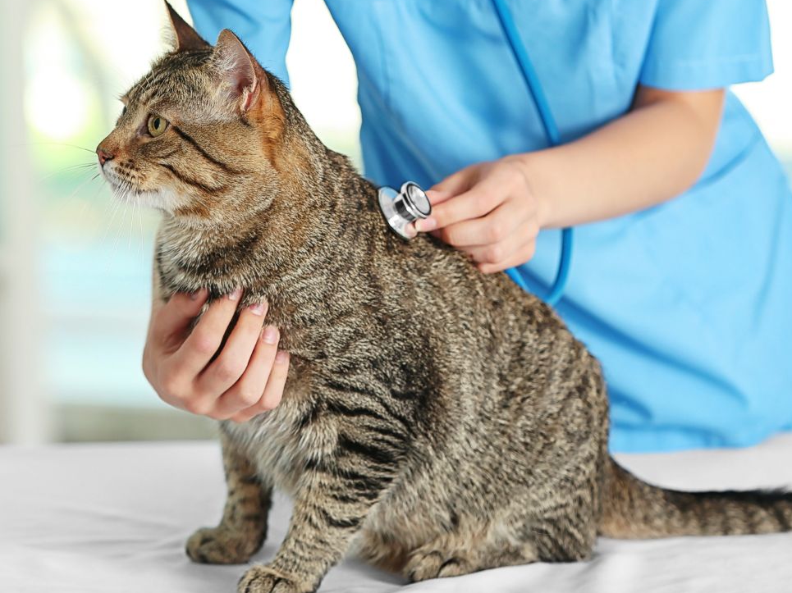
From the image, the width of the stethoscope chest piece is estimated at four centimetres.
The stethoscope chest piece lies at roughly one hundred eighteen centimetres from the camera.
